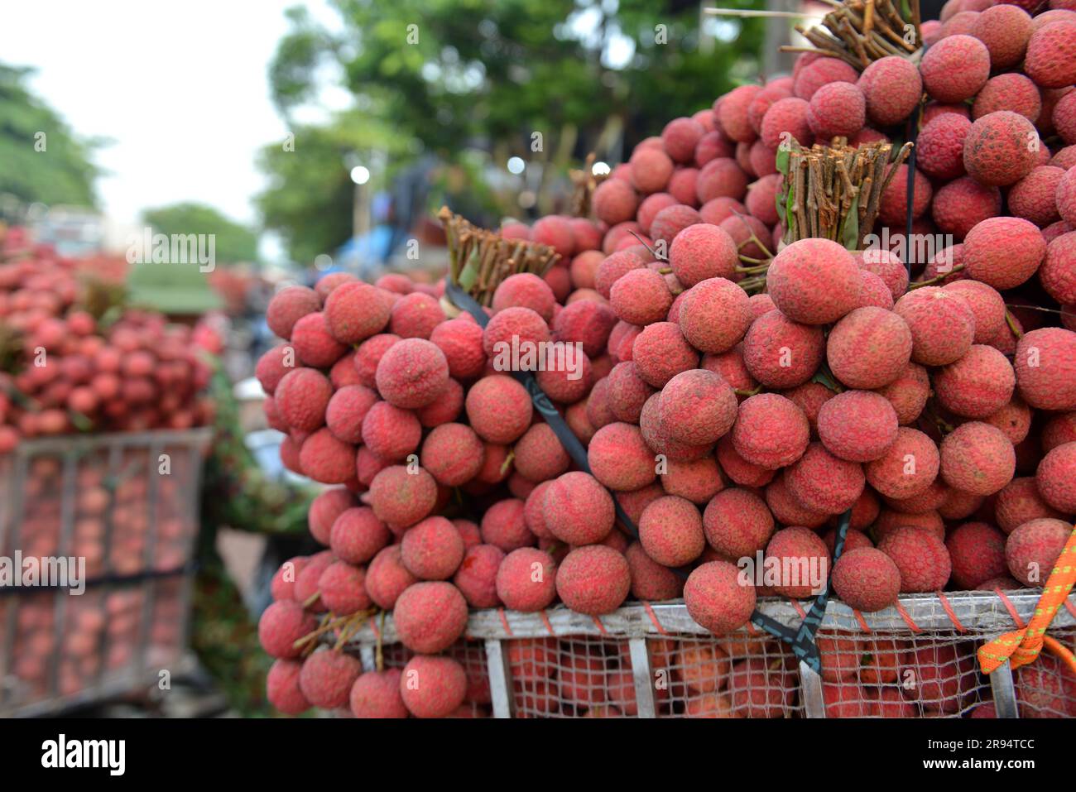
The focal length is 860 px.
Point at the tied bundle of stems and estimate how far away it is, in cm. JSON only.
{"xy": [834, 189], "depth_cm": 29.2}
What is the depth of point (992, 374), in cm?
26.9
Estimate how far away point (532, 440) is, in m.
0.33
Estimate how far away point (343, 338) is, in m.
0.34
